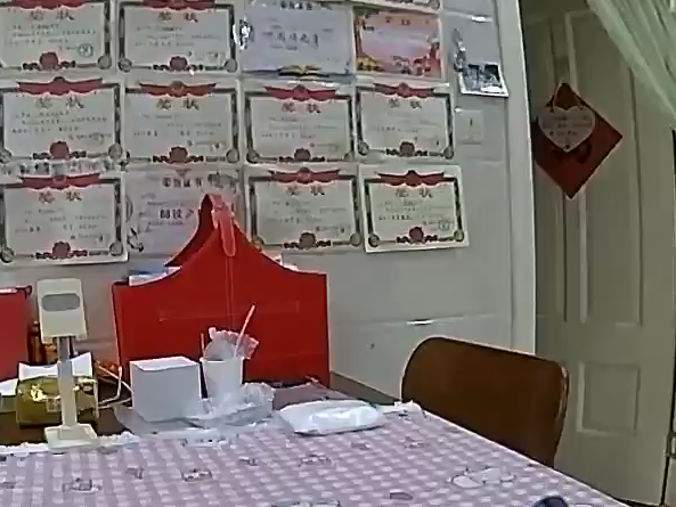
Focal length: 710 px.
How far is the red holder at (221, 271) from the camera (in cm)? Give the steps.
Actual size ≈ 41.8 cm
Edge pixels: (114, 284), (326, 290)
Apparent size = √((326 - 114)² + (290 - 284)²) = 212 px
Depth = focal length · actual size / apparent size = 710 · 41.8 / 212 = 140.0 cm
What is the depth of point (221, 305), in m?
1.339
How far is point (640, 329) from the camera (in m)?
2.271
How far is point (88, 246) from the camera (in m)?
1.482
